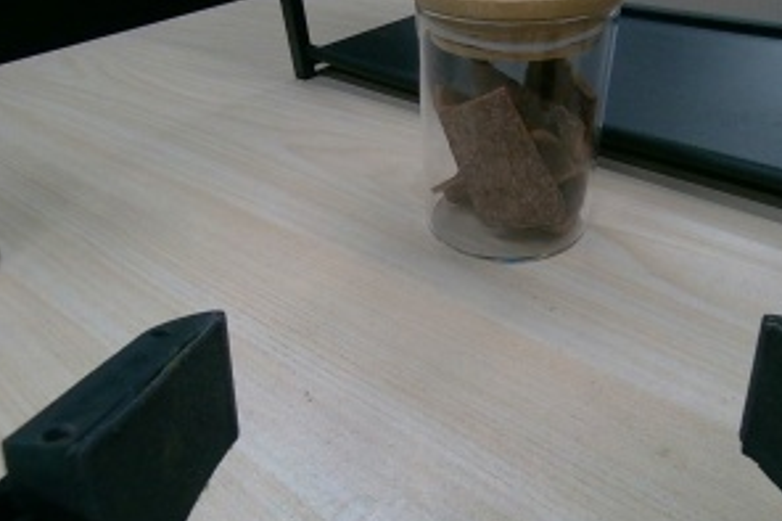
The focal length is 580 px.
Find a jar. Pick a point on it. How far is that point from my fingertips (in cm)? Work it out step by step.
Where the fingertips would meet: at (478, 330), depth ≈ 11.2 cm
Jar: at (516, 35), depth ≈ 16.2 cm
Ahead = object depth - fingertip depth = 16.2 - 11.2 = 5.0 cm
Right of the fingertips ≈ 1.5 cm
Down from the fingertips ≈ -8.0 cm
Total distance = sqrt(ahead^2 + right^2 + down^2) = sqrt(5.0^2 + 1.5^2 + (-8.0)^2) = 9.6 cm
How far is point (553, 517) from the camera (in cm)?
13.4
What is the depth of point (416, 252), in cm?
21.6
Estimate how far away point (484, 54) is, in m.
0.167
